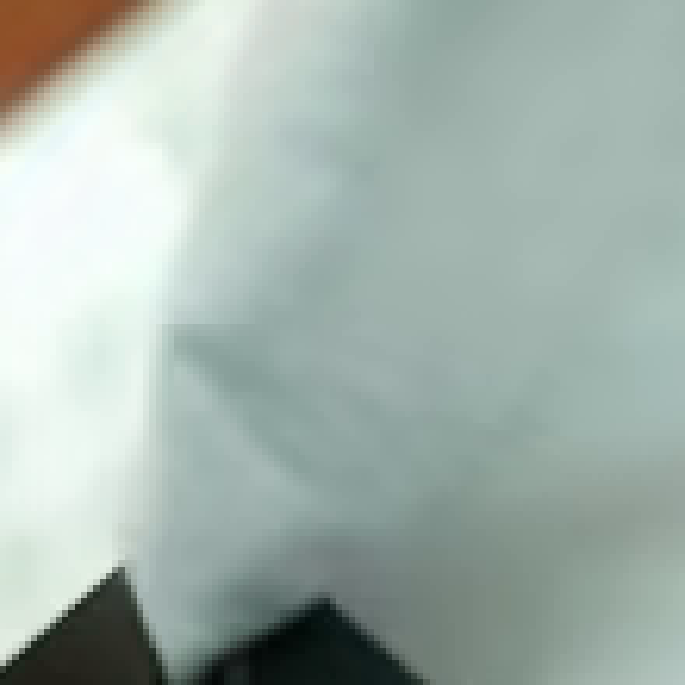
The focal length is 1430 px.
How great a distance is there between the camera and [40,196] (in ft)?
2.428

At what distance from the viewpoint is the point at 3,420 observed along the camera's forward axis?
28.82 inches

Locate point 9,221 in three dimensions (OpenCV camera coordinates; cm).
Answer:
(-17.8, -6.5, 75.0)

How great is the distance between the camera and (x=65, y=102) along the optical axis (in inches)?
29.09

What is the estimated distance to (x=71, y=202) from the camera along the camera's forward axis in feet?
2.385

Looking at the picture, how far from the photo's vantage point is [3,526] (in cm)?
72.0

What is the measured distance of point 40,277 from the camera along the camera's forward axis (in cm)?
73.2

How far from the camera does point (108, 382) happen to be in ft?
2.282

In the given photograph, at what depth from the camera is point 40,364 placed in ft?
2.370

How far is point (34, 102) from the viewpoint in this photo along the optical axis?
0.751 m
